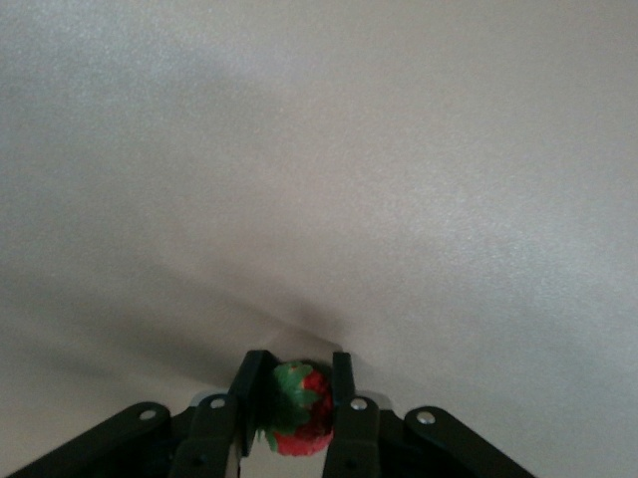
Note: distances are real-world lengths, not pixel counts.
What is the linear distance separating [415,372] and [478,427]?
0.131ft

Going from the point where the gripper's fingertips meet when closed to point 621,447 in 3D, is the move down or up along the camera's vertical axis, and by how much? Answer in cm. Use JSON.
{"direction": "down", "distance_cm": 2.9}

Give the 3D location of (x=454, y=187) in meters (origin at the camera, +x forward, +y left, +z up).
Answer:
(0.146, -0.050, 0.021)

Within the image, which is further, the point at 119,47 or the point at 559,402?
the point at 559,402

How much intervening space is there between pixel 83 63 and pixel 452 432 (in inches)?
6.48

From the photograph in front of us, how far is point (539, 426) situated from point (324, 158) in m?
0.148

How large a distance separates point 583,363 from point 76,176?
215 mm

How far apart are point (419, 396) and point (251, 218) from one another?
3.96 inches

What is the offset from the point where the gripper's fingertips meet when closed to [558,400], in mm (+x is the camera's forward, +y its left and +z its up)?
(1, -113, -6)

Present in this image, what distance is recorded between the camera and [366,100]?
0.139m

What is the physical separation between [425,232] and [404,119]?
1.68 inches

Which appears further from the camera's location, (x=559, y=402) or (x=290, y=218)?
(x=559, y=402)

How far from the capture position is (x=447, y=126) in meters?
0.142

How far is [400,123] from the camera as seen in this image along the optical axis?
0.141 m

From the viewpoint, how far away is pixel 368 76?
137mm

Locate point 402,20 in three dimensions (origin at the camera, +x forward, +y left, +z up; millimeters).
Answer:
(135, -28, 78)

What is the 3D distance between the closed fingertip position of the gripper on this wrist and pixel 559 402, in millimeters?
113

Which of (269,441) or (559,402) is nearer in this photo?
(269,441)

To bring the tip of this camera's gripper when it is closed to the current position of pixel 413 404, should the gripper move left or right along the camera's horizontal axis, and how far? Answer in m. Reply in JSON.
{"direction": "right", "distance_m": 0.049}

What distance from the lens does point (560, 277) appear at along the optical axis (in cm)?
15.5

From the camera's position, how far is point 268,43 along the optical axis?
0.438 feet

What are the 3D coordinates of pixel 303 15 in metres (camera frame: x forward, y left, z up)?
(0.132, 0.006, 0.079)

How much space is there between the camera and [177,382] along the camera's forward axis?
153 mm

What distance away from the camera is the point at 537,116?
0.143 metres

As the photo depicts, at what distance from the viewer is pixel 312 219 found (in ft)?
0.476
